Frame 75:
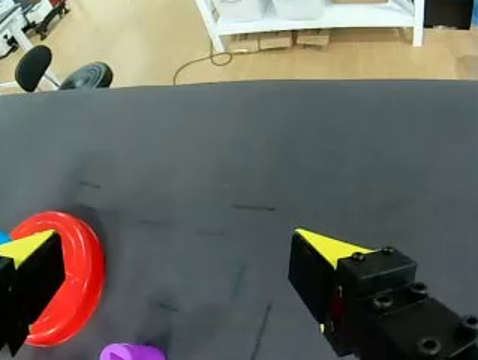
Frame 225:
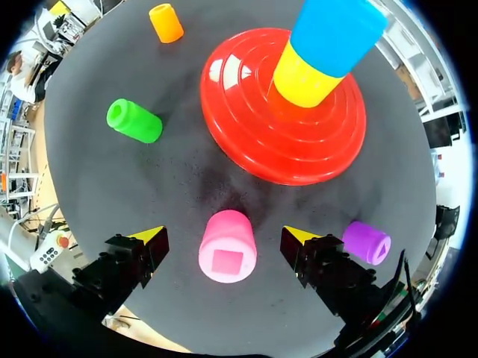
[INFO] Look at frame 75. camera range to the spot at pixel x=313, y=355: 22.0 cm
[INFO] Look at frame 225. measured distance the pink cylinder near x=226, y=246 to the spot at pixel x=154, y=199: 9.1 cm
